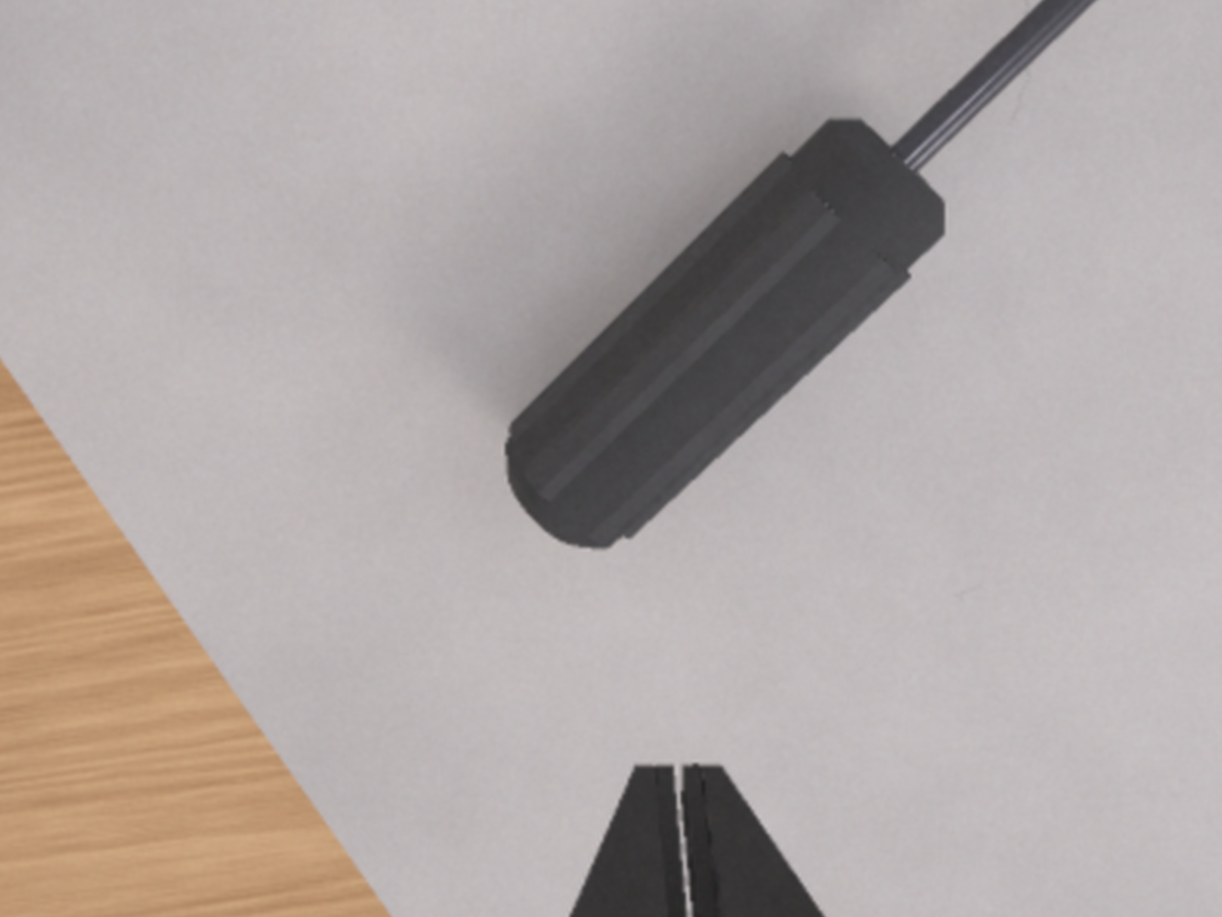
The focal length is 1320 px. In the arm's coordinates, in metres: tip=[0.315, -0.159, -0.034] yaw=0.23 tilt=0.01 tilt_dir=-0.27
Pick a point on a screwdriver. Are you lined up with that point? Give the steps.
Screwdriver: at (761, 296)
Going straight down, the gripper lands at: (652, 541)
Offset right in the image ≈ 0.013 m
Offset up in the image ≈ 0.049 m
Image right, in the arm's axes = (cos(yaw), sin(yaw)) = (cos(0.23), sin(0.23)) = (0.974, 0.228)
Image up, in the arm's axes = (-sin(yaw), cos(yaw)) = (-0.228, 0.974)
Move = offset right × image right + offset up × image up = 0.013 × (0.974, 0.228) + 0.049 × (-0.228, 0.974) = (0.001, 0.051) m
Target = tip + move = (0.315, -0.159) + (0.001, 0.051) = (0.316, -0.108) m
Distance to move = √(0.001² + 0.051²) = 0.051 m
Lined up (within 0.02 m)? 0.051 ≥ 0.02, so no
